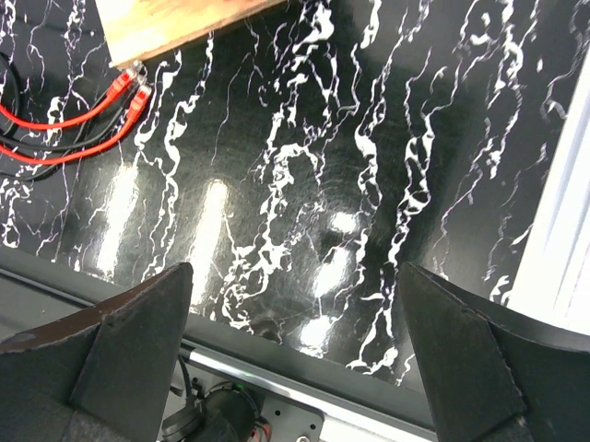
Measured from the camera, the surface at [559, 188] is 0.345 metres away.
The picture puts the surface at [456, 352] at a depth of 0.097 metres.
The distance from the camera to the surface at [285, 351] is 0.403 metres.
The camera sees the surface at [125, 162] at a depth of 0.435 metres.
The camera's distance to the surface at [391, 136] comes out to 0.374 metres.
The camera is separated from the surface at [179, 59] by 0.420 metres.
